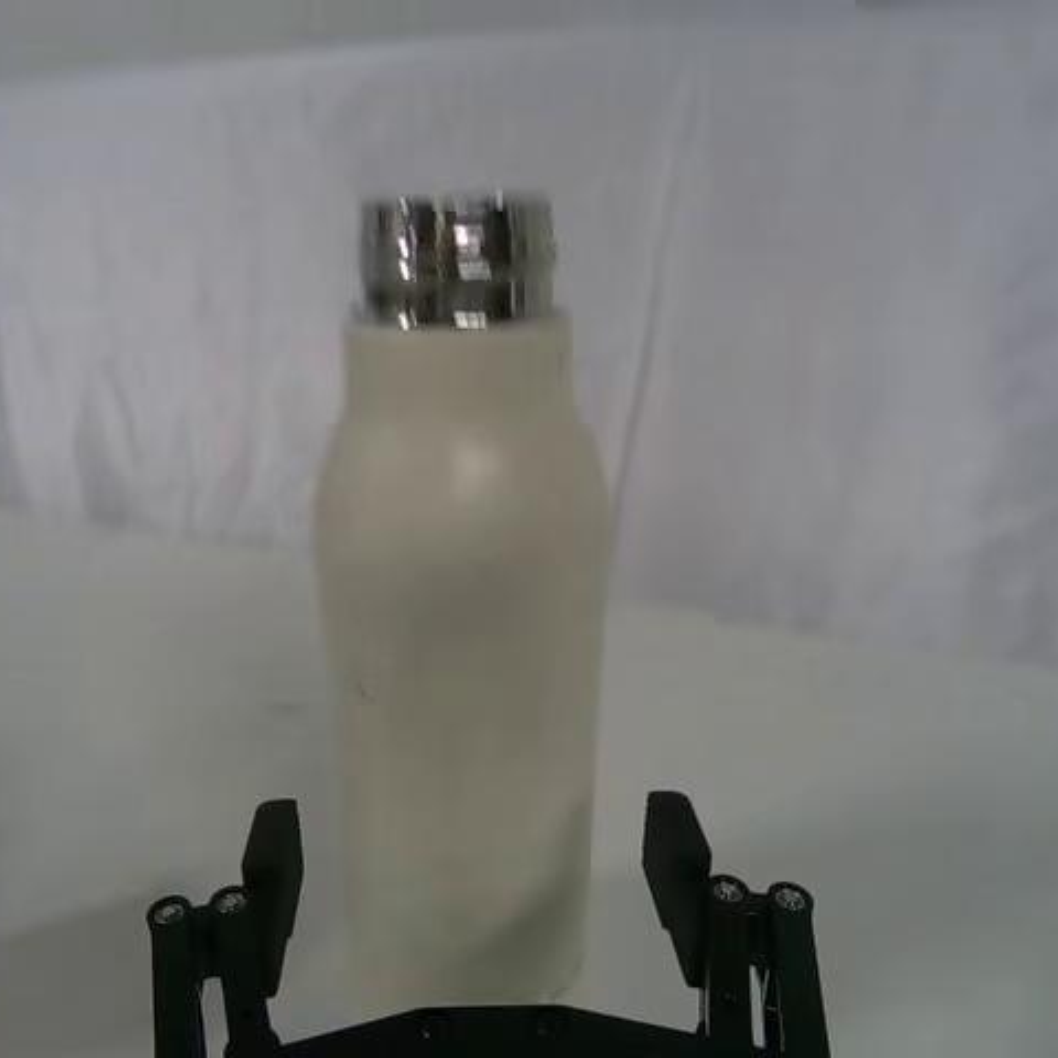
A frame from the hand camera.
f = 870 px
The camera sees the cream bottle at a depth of 17.0cm.
